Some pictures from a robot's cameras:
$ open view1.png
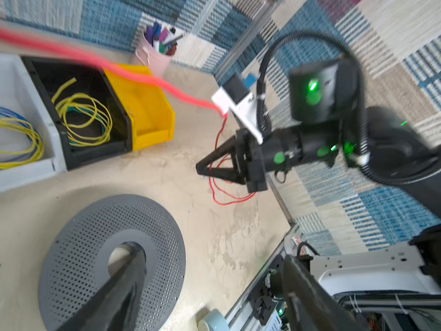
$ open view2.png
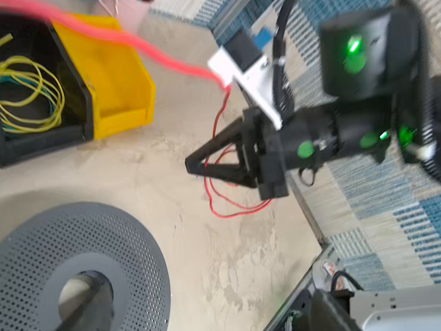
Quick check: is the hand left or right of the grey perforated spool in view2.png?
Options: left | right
right
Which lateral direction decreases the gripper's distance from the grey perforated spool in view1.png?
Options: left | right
left
